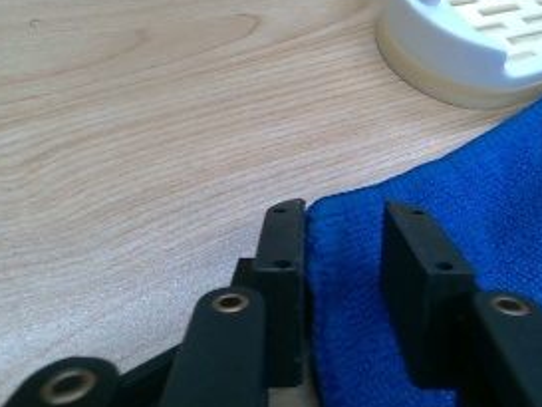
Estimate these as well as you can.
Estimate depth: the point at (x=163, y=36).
Roughly 0.158 meters from the viewpoint.

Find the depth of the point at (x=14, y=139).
About 0.128 meters from the camera.

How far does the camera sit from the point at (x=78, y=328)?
Roughly 0.102 meters.

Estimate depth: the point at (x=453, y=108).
Around 0.152 meters.

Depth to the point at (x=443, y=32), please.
Somewhere near 0.137 meters.

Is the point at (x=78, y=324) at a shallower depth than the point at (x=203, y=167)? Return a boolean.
True

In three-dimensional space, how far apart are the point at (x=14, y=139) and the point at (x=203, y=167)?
The distance is about 0.054 meters.

